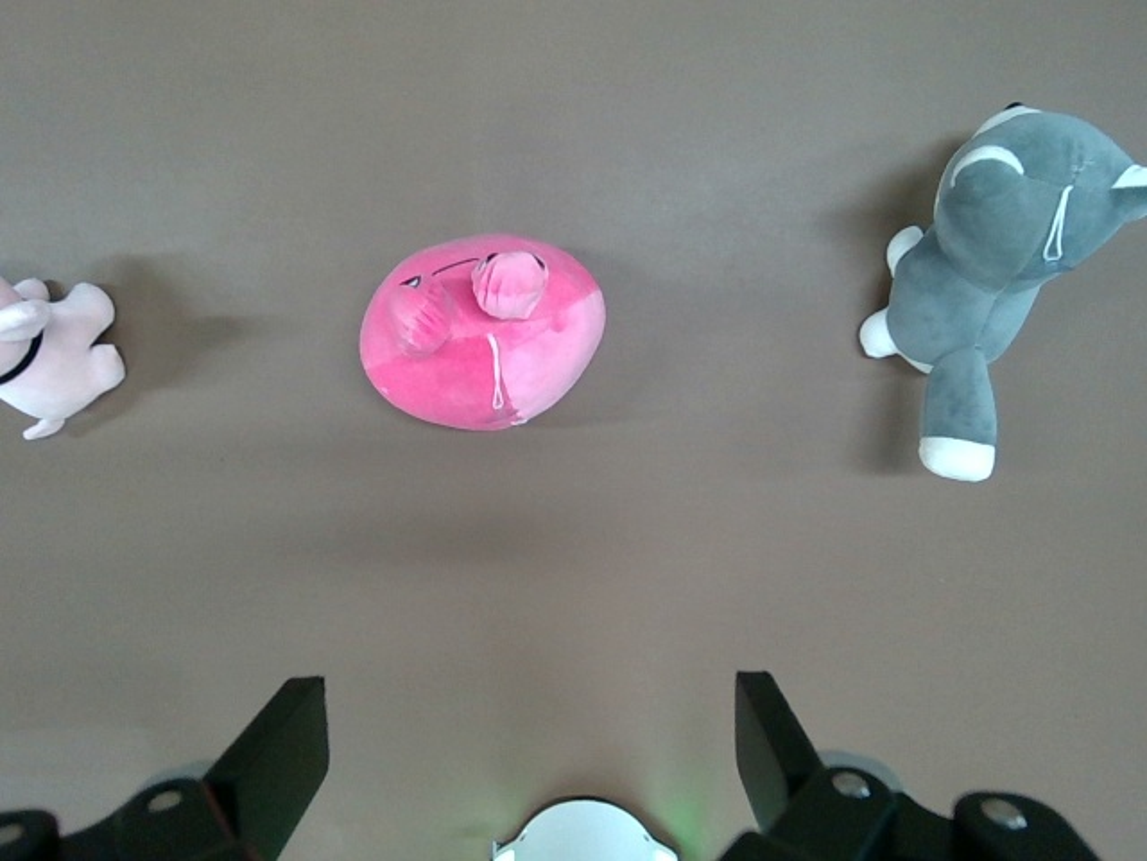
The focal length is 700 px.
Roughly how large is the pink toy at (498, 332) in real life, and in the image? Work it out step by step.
Actual span ~ 17.8 cm
Edge pixels: (361, 332), (601, 332)
Apparent span = 601 - 361 = 240 px
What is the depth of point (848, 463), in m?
0.630
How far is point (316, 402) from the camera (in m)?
0.636
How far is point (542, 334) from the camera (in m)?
0.483
